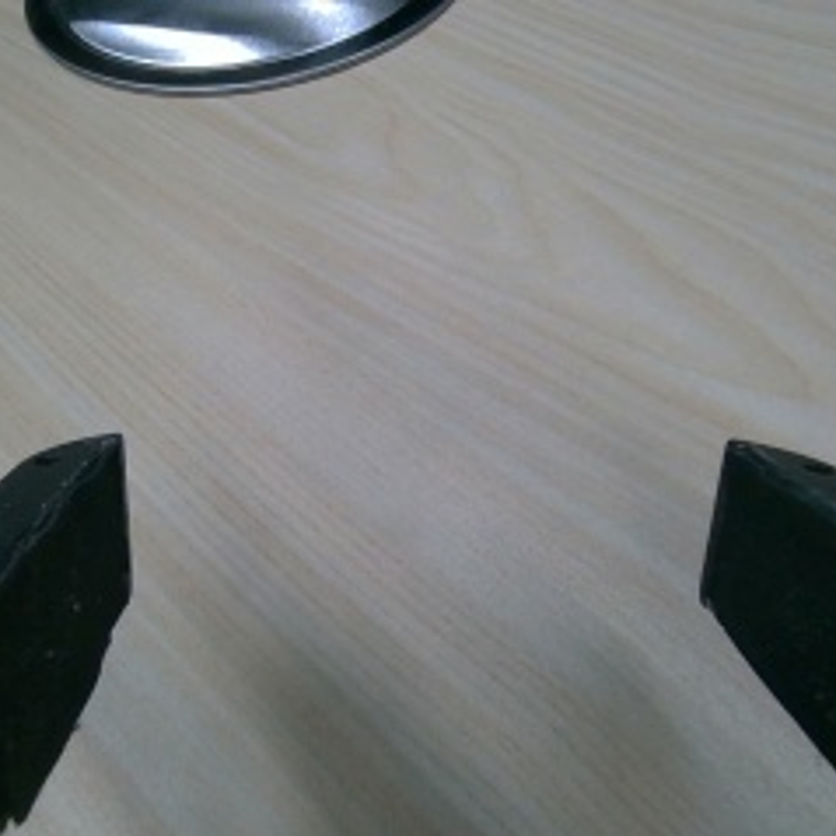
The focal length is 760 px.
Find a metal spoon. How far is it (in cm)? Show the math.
Location: (155, 43)
Opposite edges: (47, 47), (386, 47)
Size in pixels = 386 − 47 = 339 px
True size ≈ 10.4 cm
Depth = focal length × true size / size in pixels = 760 × 10.4 / 339 = 23.3 cm
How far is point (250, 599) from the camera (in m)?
0.131
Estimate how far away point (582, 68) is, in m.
0.205
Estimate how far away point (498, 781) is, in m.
0.112
